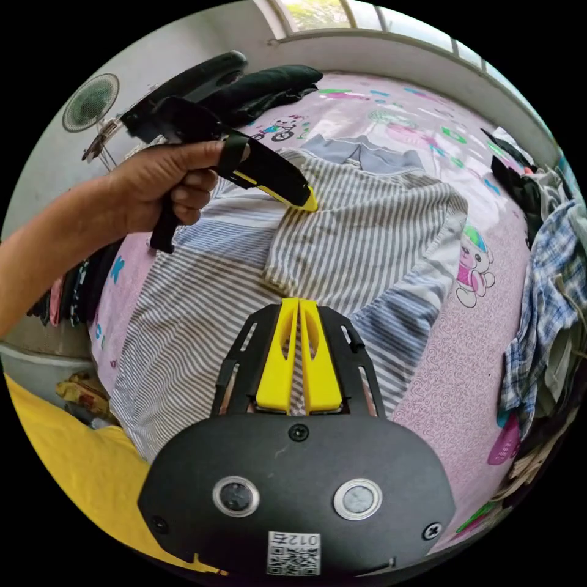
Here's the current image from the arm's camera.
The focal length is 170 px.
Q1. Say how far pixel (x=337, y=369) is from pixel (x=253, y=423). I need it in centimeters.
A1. around 4.1 cm

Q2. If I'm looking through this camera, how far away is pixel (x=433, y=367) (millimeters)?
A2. around 145 mm

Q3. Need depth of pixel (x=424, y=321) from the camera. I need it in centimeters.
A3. around 13.8 cm

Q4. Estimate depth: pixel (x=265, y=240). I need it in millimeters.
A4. around 207 mm

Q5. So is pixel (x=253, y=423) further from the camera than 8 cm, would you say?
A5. no

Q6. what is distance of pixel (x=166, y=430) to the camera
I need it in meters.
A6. around 0.172 m

